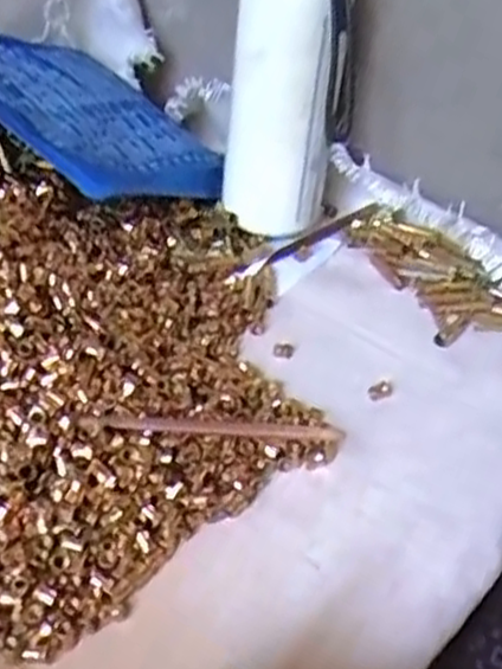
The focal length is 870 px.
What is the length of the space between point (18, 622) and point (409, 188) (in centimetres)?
36.0

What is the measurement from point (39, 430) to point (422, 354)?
0.241 m

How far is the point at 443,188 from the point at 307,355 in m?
0.167

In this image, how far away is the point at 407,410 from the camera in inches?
19.90

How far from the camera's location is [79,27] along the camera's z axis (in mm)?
680

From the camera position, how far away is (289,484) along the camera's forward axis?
47.0 cm

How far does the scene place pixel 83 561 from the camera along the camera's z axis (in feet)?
1.388

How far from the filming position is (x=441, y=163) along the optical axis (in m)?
0.596

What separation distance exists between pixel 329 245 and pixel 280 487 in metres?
0.219

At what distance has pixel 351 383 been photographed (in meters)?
0.534

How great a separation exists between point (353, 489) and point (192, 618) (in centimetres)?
11.3

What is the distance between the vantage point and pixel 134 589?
42.0cm

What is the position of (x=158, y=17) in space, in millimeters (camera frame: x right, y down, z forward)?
(-72, -247, 679)

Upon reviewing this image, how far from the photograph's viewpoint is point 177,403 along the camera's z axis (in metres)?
0.481

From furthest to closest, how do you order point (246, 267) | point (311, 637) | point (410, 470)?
point (246, 267) → point (410, 470) → point (311, 637)

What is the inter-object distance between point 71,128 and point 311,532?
31.0cm

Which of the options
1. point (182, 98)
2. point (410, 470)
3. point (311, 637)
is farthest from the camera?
point (182, 98)

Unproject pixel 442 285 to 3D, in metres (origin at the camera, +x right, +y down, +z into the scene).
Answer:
(0.129, -0.033, 0.583)

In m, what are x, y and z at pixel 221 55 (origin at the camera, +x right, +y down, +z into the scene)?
(-0.022, -0.214, 0.670)

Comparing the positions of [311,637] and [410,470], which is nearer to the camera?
[311,637]

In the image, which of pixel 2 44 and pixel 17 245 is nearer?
pixel 17 245

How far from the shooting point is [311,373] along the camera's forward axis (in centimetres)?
53.8

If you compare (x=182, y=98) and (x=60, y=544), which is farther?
(x=182, y=98)
